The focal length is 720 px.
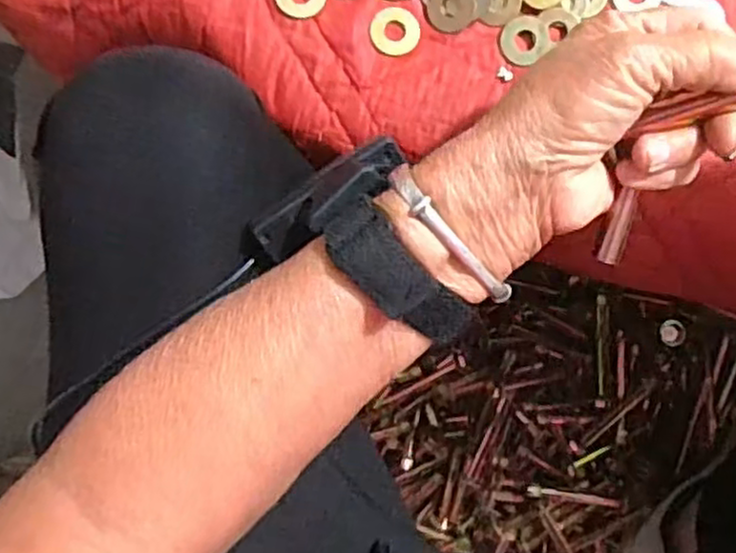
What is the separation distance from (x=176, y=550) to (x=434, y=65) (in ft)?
0.772

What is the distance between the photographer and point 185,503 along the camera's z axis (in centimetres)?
26.8

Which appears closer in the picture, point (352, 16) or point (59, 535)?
point (59, 535)

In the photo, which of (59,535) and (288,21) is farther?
(288,21)

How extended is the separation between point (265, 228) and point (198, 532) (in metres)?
0.114

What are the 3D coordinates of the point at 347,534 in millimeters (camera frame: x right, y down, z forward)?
(-7, 125, 373)

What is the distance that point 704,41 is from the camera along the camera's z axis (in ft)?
0.769

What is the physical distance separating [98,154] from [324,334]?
12.2 cm

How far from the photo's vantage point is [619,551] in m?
0.704

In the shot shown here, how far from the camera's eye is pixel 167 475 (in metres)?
0.266

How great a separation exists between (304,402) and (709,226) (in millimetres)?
217

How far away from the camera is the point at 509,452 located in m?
0.691

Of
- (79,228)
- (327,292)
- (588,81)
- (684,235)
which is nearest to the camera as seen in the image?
(588,81)

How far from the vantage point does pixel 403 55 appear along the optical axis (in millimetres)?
350

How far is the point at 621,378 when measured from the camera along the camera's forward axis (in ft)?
2.204

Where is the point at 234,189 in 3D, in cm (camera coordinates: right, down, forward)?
(-5.5, -3.8, 31.7)

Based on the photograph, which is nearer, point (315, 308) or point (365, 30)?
point (315, 308)

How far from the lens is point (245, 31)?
1.161ft

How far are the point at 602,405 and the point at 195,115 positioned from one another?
50.5cm

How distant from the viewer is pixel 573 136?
0.247 m

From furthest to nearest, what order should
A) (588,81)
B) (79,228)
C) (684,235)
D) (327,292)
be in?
(684,235), (79,228), (327,292), (588,81)

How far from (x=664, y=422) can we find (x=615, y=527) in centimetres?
11.3

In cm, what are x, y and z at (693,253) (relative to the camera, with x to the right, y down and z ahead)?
(16.9, -1.2, 35.4)
